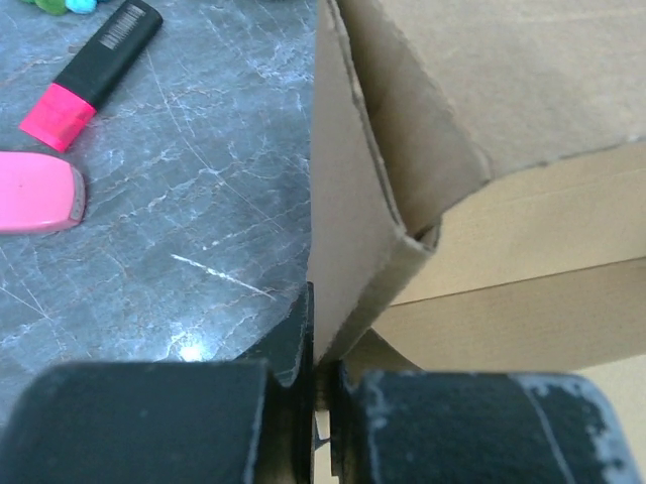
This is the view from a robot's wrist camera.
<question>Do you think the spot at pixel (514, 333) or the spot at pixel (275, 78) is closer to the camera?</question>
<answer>The spot at pixel (514, 333).</answer>
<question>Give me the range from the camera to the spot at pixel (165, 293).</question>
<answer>~23.5 cm.</answer>
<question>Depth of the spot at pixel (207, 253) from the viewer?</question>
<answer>~24.1 cm.</answer>
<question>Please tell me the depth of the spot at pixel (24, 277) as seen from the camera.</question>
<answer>~22.2 cm.</answer>
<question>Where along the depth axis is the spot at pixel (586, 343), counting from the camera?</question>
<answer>~22.3 cm.</answer>
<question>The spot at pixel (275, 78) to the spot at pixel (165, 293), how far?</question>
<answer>~15.5 cm.</answer>
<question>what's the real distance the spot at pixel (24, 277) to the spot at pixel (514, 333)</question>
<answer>~27.9 cm.</answer>
